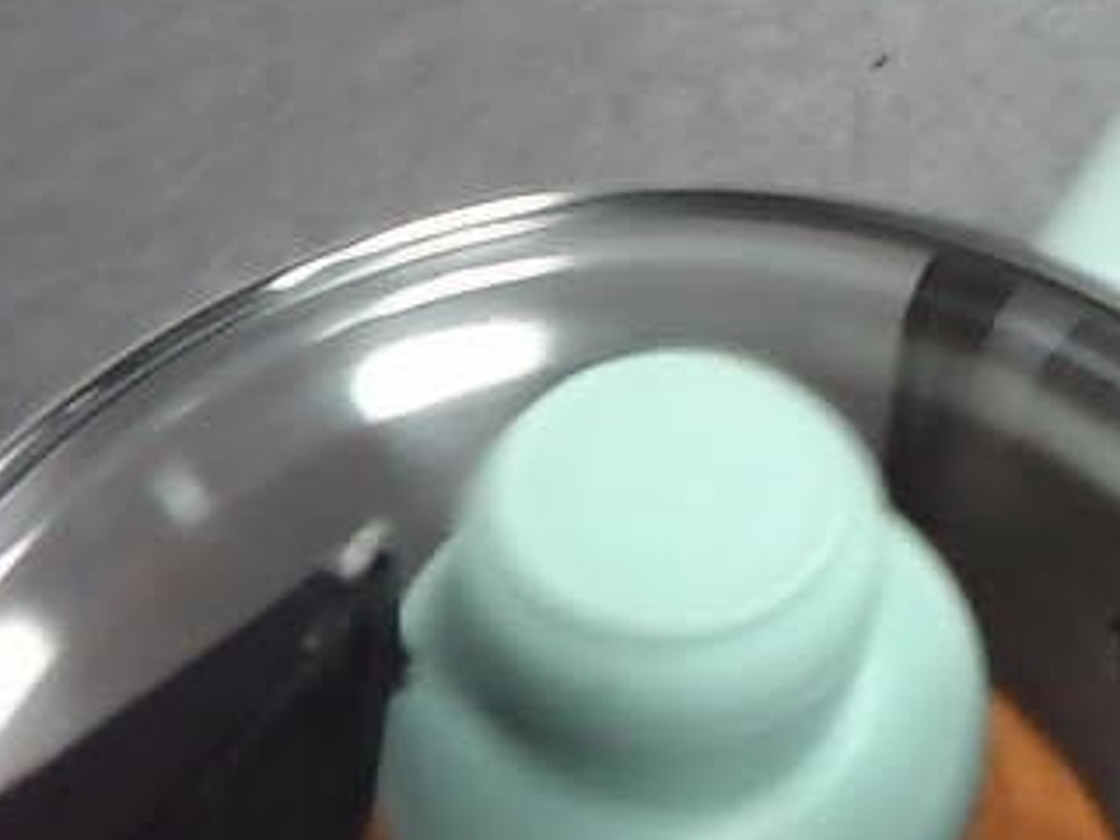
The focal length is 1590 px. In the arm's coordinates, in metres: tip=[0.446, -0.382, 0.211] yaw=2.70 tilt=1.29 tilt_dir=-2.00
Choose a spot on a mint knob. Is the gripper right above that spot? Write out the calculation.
Mint knob: pixel (680, 673)
Where the gripper would land: (781, 590)
Error right in the picture ≈ -0.006 m
Error up in the picture ≈ -0.015 m
Picture right, in the arm's axes = (cos(yaw), sin(yaw)) = (cos(2.70), sin(2.70)) = (-0.904, 0.427)
Picture up, in the arm's axes = (-sin(yaw), cos(yaw)) = (-0.427, -0.904)
Move = error right * picture right + error up * picture up = -0.006 * (-0.904, 0.427) + (-0.015) * (-0.427, -0.904) = (0.012, 0.011) m
Target = tip + move = (0.446, -0.382) + (0.012, 0.011) = (0.458, -0.371) m
Length of the move = sqrt(0.012^2 + 0.011^2) = 0.016 m
Lined up (within 0.02 m)? 0.016 < 0.02, so yes
